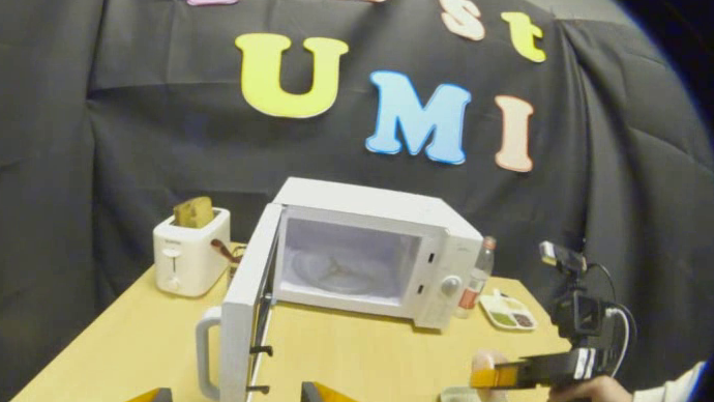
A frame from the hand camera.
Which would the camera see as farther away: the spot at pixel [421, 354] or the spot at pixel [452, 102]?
Between the spot at pixel [421, 354] and the spot at pixel [452, 102], the object deeper in the scene is the spot at pixel [452, 102].

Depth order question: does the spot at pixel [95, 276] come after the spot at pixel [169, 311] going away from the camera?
Yes

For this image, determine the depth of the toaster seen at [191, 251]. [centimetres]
The toaster seen at [191, 251] sits 64.1 cm from the camera.

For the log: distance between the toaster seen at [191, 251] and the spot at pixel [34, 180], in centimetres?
The direct distance between the toaster seen at [191, 251] and the spot at pixel [34, 180] works out to 53.9 cm.

